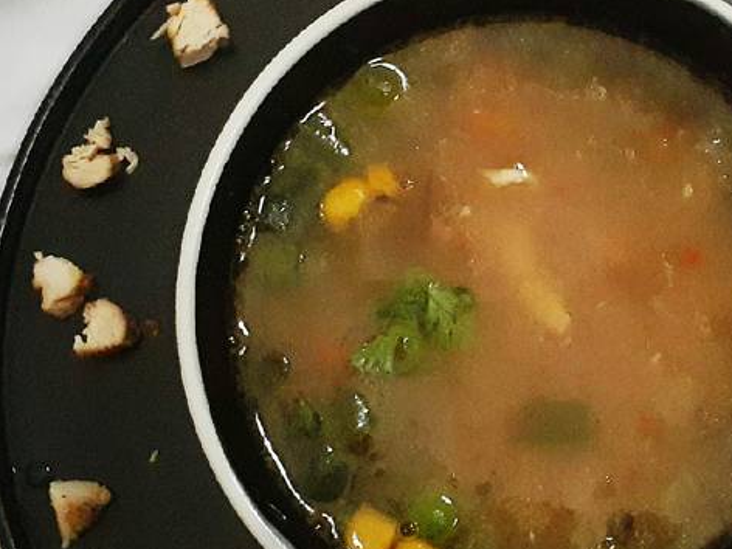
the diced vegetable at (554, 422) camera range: 34.3 centimeters
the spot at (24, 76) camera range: 39.0 centimeters
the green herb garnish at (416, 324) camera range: 34.1 centimeters
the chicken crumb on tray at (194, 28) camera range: 36.7 centimeters
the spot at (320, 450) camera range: 34.0 centimeters
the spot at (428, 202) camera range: 34.7 centimeters
